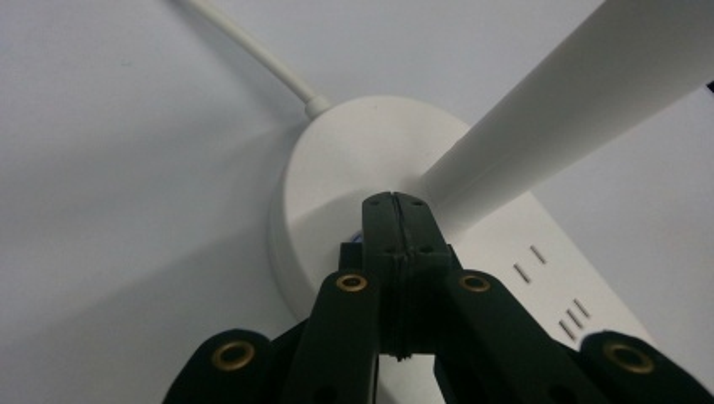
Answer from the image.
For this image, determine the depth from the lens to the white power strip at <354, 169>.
4.7 inches.

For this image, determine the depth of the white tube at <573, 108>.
2.7 inches.

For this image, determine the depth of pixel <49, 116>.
4.7 inches.

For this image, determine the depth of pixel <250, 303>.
4.6 inches.

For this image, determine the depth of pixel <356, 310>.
2.4 inches.

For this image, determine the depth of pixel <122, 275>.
4.2 inches.

